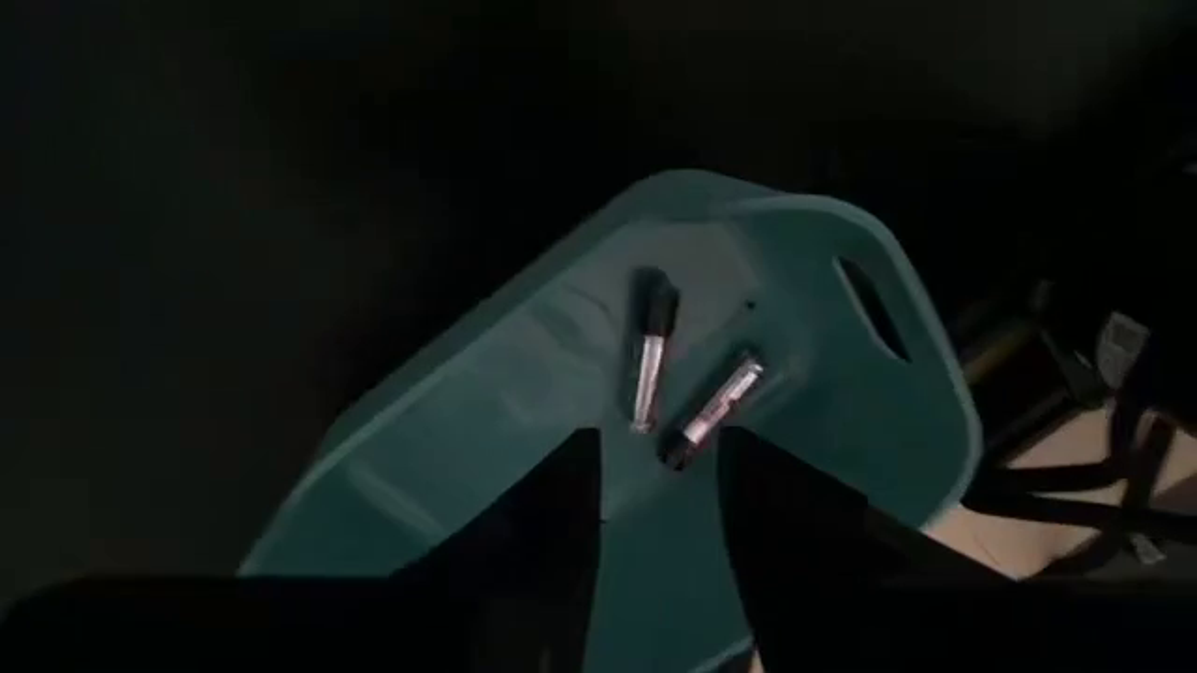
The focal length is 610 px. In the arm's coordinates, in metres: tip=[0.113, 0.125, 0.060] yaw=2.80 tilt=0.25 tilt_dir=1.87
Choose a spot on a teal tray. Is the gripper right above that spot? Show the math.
Teal tray: at (754, 410)
Spot straight below the gripper: (614, 298)
Gap right in the image ≈ 0.039 m
Gap up in the image ≈ -0.036 m
Image right, in the arm's axes = (cos(yaw), sin(yaw)) = (cos(2.80), sin(2.80)) = (-0.942, 0.335)
Image up, in the arm's axes = (-sin(yaw), cos(yaw)) = (-0.335, -0.942)
Move = gap right × image right + gap up × image up = 0.039 × (-0.942, 0.335) + (-0.036) × (-0.335, -0.942) = (-0.025, 0.047) m
Target = tip + move = (0.113, 0.125) + (-0.025, 0.047) = (0.088, 0.172) m
Distance to move = √((-0.025)² + 0.047²) = 0.053 m
Lined up (within 0.02 m)? 0.053 ≥ 0.02, so no
